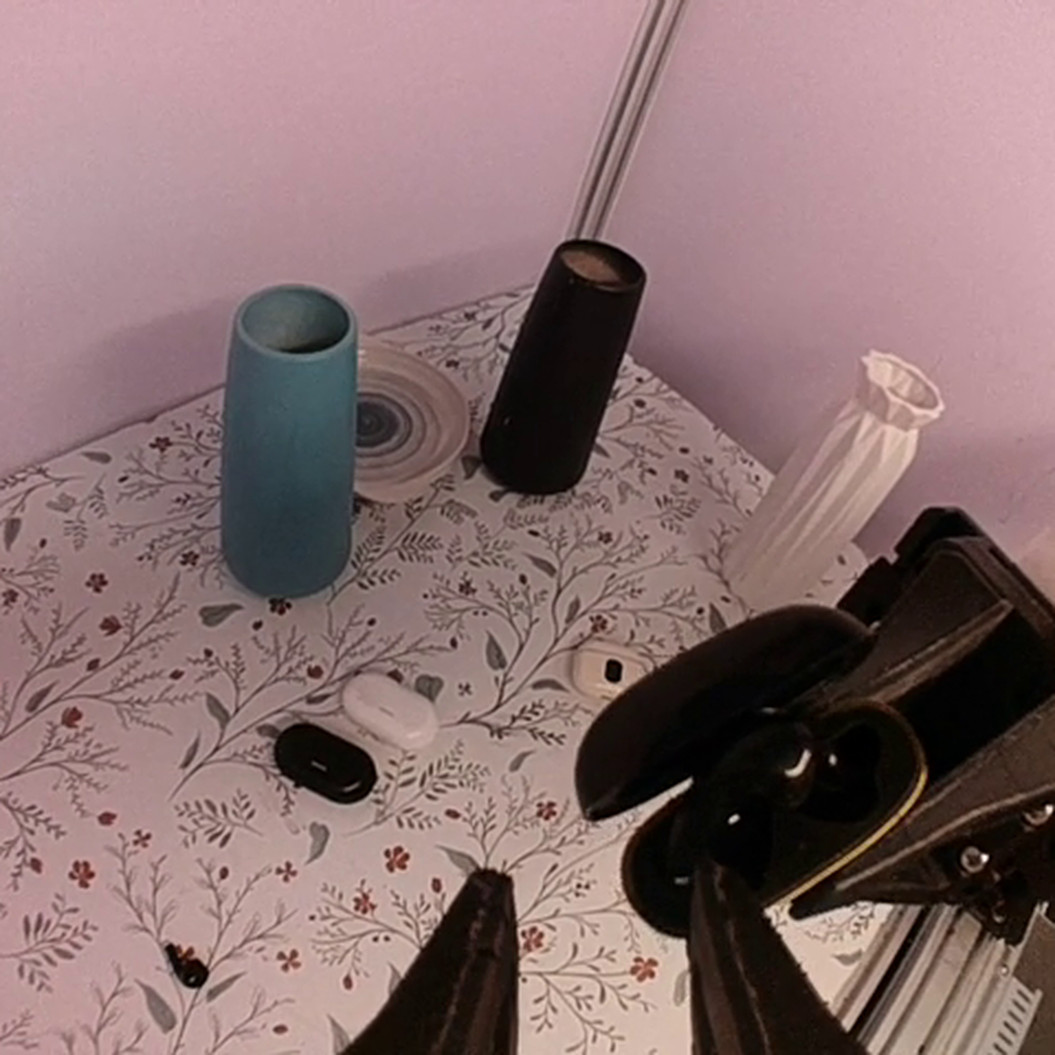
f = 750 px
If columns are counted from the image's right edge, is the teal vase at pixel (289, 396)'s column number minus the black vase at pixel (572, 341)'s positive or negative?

Positive

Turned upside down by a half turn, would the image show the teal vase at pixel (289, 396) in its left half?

No

